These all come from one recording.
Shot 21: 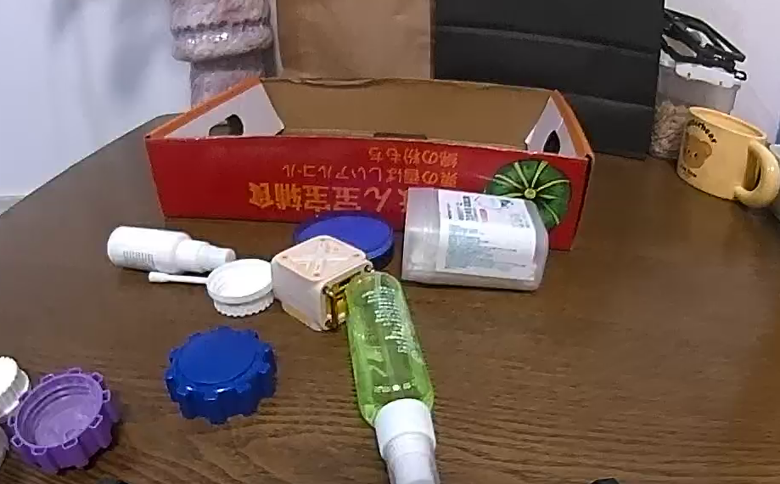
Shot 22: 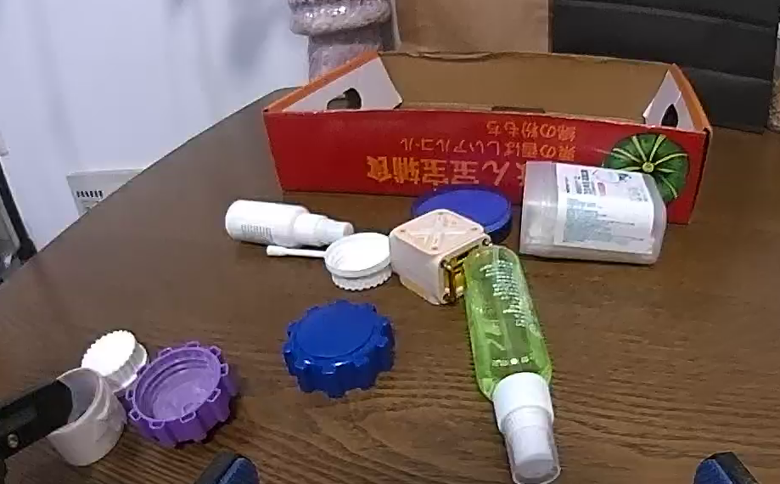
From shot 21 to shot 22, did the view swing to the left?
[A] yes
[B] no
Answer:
A
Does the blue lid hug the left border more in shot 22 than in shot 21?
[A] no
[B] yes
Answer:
A
